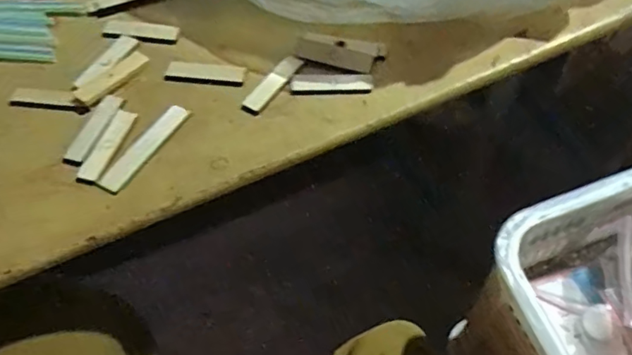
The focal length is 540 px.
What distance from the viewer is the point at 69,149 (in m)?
0.40

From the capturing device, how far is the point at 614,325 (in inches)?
18.62

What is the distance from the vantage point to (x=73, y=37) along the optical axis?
1.529ft

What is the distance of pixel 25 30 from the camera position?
0.47 m

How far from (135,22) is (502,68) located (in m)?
0.30

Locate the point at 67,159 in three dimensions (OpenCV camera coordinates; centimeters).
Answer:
(-17.1, -1.1, 39.8)

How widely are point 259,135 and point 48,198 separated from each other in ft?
0.48

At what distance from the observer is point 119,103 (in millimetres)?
429

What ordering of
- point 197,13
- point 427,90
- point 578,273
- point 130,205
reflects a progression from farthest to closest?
1. point 578,273
2. point 197,13
3. point 427,90
4. point 130,205

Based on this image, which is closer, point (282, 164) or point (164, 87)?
point (282, 164)

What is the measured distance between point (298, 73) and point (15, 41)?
0.23m

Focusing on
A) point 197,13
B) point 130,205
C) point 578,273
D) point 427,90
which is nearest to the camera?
point 130,205

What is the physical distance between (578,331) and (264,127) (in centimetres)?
36.9

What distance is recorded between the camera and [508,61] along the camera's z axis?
1.408 feet

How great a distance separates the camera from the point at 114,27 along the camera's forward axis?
0.48 m

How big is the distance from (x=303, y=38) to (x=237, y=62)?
0.181 ft

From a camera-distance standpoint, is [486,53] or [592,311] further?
[592,311]

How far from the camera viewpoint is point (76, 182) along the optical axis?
1.287ft

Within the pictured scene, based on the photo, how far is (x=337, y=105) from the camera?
41.6cm

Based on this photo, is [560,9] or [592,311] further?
[592,311]

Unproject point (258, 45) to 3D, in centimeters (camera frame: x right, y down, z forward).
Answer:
(-4.4, -10.4, 44.2)

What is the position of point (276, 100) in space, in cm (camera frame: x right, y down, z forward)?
(-2.8, -5.8, 42.2)

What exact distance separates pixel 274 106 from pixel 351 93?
60 millimetres
